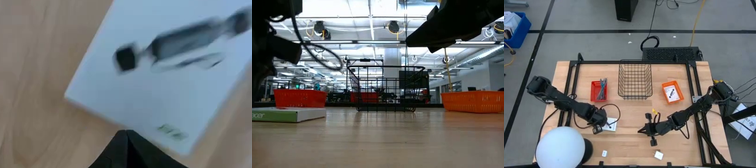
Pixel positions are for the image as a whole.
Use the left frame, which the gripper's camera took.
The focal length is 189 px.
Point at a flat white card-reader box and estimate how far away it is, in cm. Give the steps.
Pixel: (174, 72)
Edge pixels: (108, 10), (238, 79)
Span in the image = √((238 − 108)² + (79 − 10)²) = 147 px
True span ≈ 8.3 cm
Distance = focal length × true span ÷ span in the image = 189 × 8.3 ÷ 147 = 10.7 cm
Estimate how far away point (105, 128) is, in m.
0.126
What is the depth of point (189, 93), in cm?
10.7
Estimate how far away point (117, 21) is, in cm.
9.5
